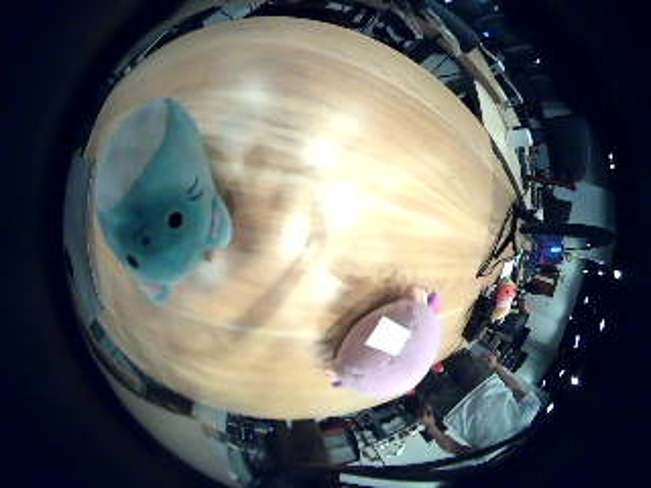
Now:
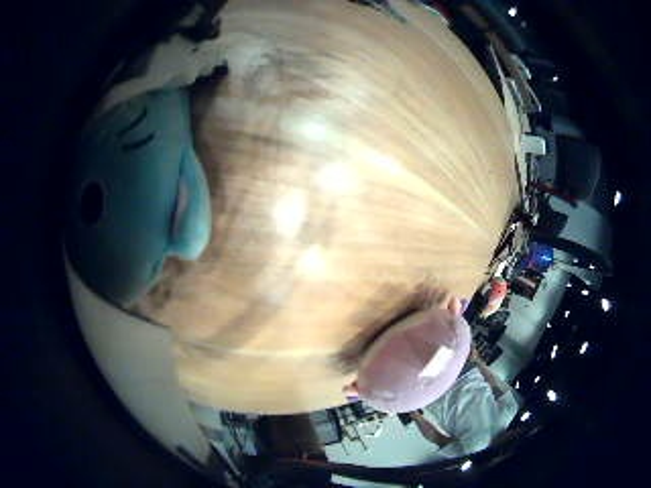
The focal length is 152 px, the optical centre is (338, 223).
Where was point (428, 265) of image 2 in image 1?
[390, 262]
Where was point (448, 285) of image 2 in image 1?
[424, 283]
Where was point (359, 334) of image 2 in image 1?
[337, 322]
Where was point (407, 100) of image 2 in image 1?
[347, 145]
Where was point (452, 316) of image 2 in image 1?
[413, 302]
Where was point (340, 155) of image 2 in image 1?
[302, 191]
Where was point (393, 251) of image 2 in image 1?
[350, 250]
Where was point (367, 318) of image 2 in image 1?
[344, 307]
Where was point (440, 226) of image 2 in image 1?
[394, 230]
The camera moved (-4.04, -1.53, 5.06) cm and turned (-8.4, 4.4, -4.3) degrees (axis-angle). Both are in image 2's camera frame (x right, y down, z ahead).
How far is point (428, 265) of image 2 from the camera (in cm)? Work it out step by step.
Same point in image 1: (390, 262)
Lens distortion: too large to triangulate
Depth by eye ≈ 12.8 cm
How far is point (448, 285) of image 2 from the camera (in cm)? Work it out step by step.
Same point in image 1: (424, 283)
Lens distortion: too large to triangulate
Depth by eye ≈ 16.4 cm
